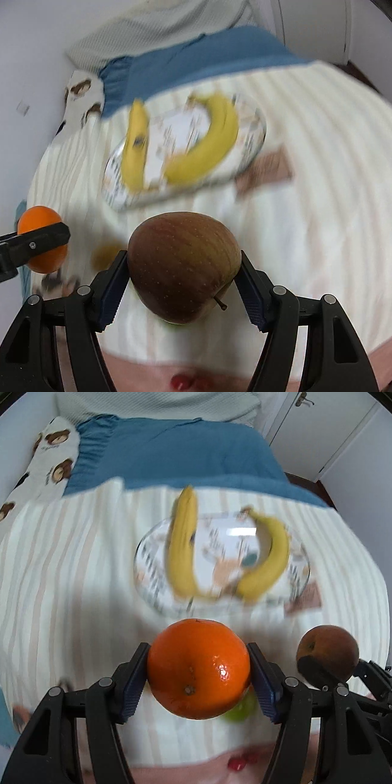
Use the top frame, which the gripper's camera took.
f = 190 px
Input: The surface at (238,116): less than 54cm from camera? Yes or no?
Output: Yes
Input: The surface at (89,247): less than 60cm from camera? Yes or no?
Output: Yes
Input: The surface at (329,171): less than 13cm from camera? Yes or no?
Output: No
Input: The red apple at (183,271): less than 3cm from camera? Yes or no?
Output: No
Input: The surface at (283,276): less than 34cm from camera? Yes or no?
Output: Yes
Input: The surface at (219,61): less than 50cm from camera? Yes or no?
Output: No
